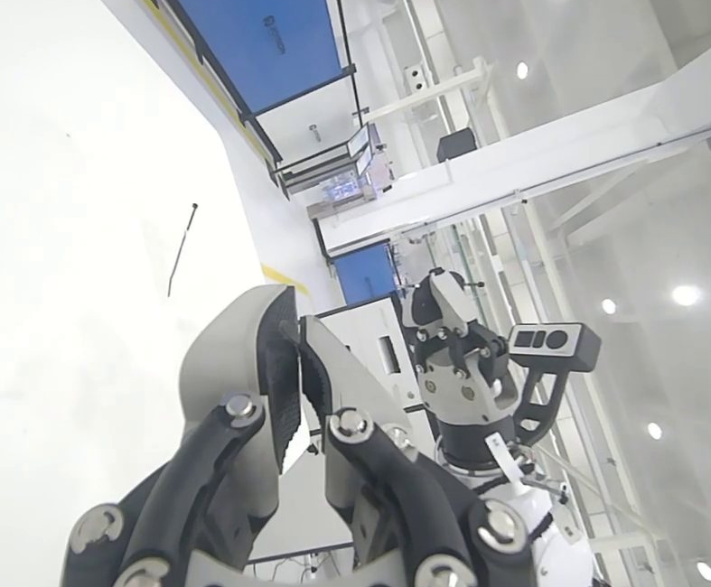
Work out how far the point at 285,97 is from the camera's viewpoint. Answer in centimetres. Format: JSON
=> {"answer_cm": 301.6}
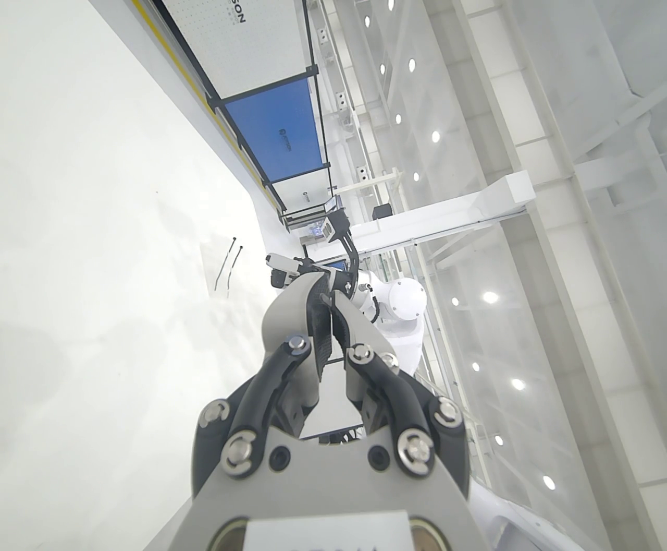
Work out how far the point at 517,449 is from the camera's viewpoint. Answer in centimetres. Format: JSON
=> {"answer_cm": 353.2}
